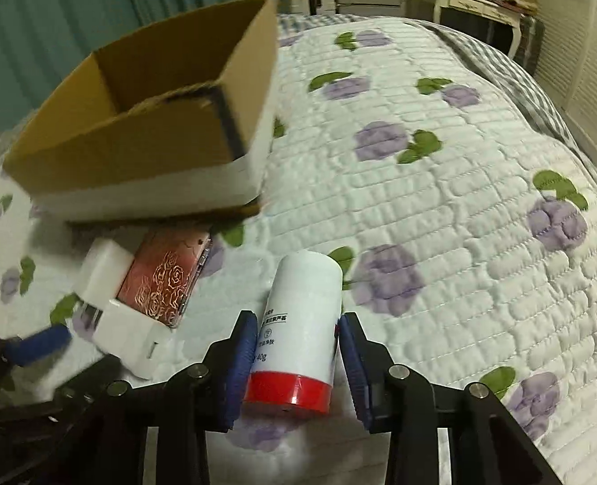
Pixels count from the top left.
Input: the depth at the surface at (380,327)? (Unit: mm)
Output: 136mm
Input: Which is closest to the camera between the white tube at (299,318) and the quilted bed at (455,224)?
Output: The white tube
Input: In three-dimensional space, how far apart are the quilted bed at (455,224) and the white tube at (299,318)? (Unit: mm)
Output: 112mm
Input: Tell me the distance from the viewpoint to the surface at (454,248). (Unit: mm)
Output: 145mm
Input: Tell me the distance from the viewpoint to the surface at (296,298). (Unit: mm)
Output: 119mm
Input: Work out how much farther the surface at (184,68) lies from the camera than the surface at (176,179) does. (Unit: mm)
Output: 95mm
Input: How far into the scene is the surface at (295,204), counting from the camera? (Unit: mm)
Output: 191mm
